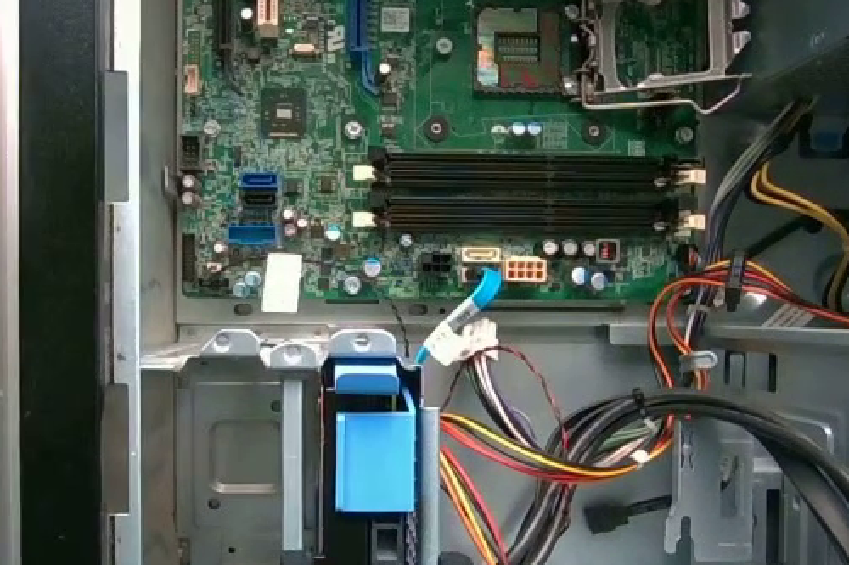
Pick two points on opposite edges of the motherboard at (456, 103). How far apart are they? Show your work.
True size ≈ 23.5 cm
Endpoints: (180, 103), (698, 103)
Size in pixels = 698 − 180 = 518 px
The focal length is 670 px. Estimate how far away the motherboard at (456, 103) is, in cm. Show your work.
Distance from the camera = focal length × true size / size in pixels = 670 × 23.5 / 518 = 30.4 cm
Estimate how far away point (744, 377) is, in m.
0.322
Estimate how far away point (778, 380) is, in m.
0.263
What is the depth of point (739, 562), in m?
0.286
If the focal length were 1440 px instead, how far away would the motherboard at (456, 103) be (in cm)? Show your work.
Distance from the camera = focal length × true size / size in pixels = 1440 × 23.5 / 518 = 65.3 cm
